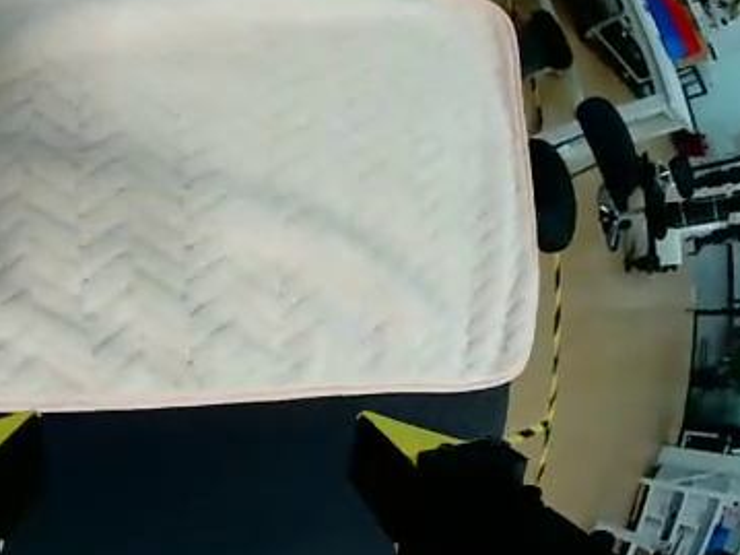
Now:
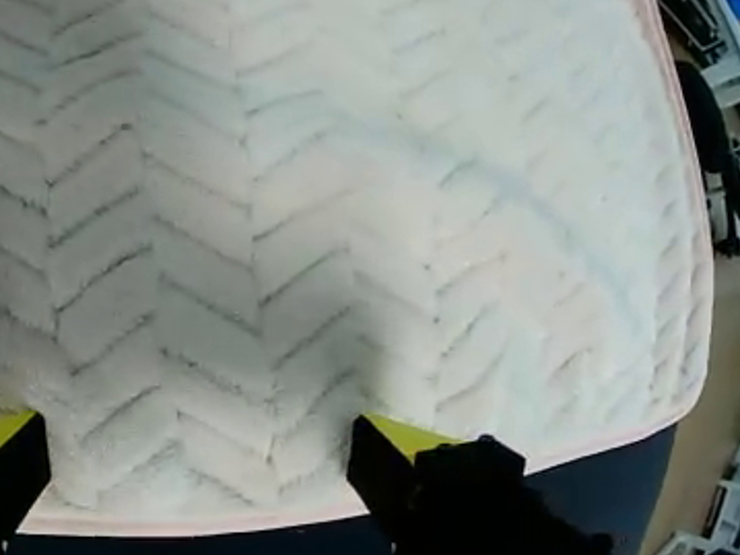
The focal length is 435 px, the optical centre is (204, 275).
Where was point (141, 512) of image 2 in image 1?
[118, 402]
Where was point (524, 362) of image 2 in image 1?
[341, 326]
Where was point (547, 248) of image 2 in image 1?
[360, 259]
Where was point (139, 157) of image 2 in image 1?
[119, 208]
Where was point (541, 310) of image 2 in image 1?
[353, 296]
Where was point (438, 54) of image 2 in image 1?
[297, 142]
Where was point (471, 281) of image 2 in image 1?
[302, 278]
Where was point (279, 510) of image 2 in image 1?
[193, 401]
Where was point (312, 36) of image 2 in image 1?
[218, 135]
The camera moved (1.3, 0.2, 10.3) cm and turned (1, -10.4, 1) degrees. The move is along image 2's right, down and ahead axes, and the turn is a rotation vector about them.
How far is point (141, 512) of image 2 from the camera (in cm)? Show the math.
Same point in image 1: (118, 402)
Lens distortion: too large to triangulate
Depth ≈ 10.4 cm
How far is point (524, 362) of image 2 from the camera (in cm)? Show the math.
Same point in image 1: (341, 326)
Lens distortion: too large to triangulate
Depth ≈ 11.0 cm
